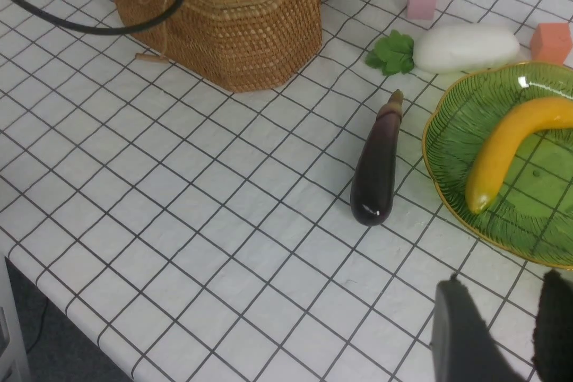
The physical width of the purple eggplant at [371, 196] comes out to 4 centimetres.
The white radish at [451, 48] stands 5 centimetres high.
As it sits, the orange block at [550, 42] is 4 centimetres tall.
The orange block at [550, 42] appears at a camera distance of 57 centimetres.
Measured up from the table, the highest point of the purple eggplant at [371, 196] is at 4 centimetres.
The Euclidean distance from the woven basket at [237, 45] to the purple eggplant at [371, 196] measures 22 centimetres.
